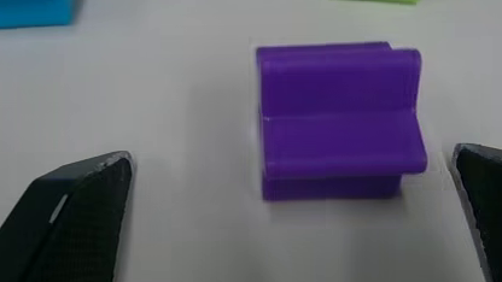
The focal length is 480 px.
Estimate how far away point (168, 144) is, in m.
0.11
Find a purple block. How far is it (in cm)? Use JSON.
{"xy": [338, 119], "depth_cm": 9.0}
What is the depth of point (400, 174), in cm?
8.7
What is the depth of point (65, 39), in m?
0.13
